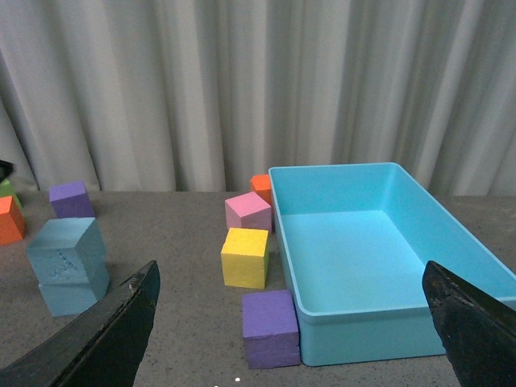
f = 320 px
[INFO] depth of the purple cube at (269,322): 13.4 inches.
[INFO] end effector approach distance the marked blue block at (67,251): 8.5 inches.
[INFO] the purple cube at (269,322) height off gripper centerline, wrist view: Down: 8.5 inches.
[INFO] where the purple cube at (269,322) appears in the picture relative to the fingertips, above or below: Below.
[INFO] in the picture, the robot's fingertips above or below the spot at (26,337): Above.
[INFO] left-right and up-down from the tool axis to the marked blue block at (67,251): Left: 9.2 inches, down: 6.8 inches.
